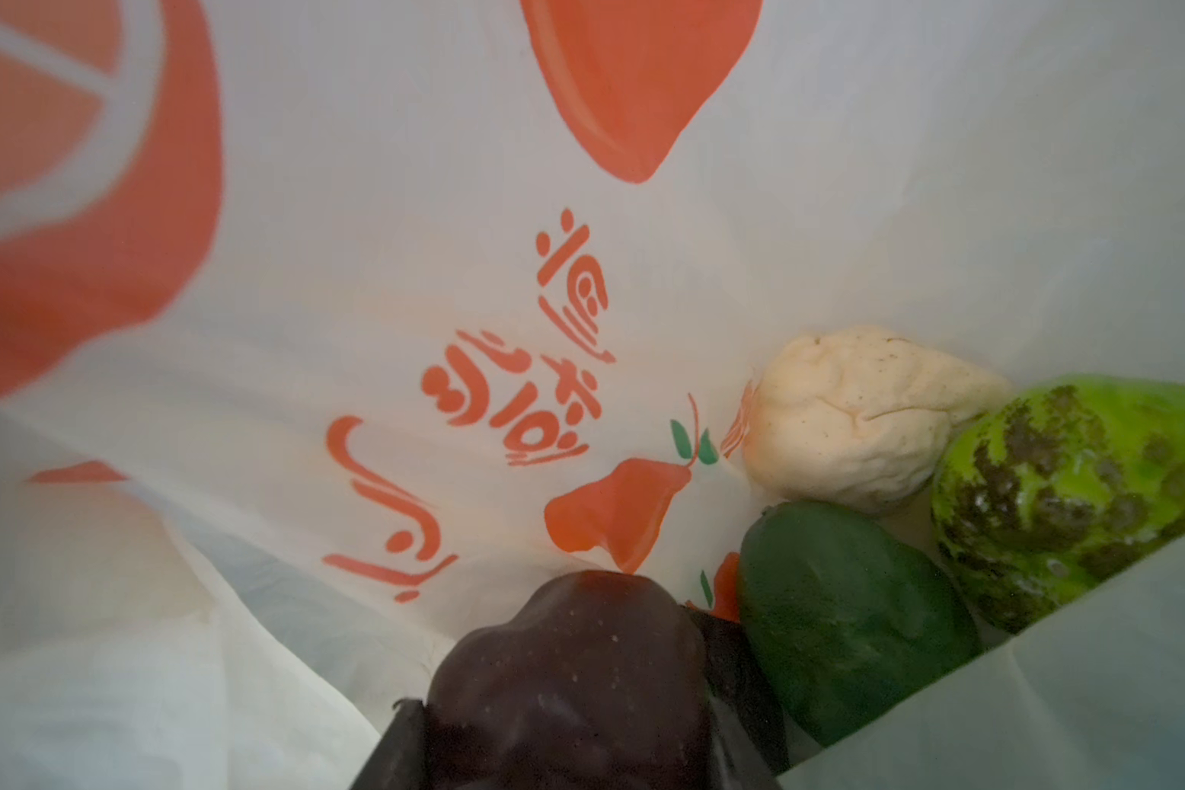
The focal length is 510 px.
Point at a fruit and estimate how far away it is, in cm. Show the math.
Location: (856, 618)
Endpoints: (755, 654), (920, 552)
Apparent size = sqrt((920 - 755)**2 + (654 - 552)**2) = 194 px
Real size ~ 5.8 cm
Depth = focal length * real size / apparent size = 510 * 5.8 / 194 = 15.2 cm
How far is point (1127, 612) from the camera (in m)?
0.10
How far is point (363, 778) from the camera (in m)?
0.07
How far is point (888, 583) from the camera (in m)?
0.15
